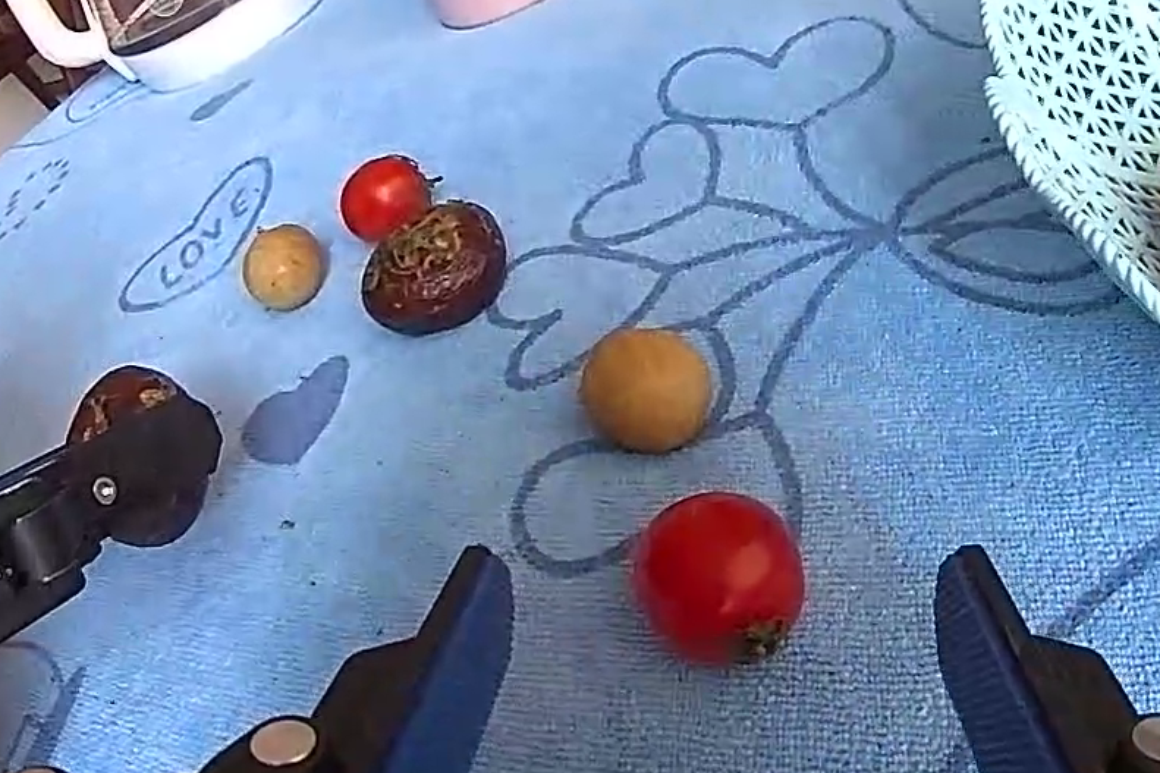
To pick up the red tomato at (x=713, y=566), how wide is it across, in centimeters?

2.8 cm

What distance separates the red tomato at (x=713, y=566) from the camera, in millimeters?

141 mm

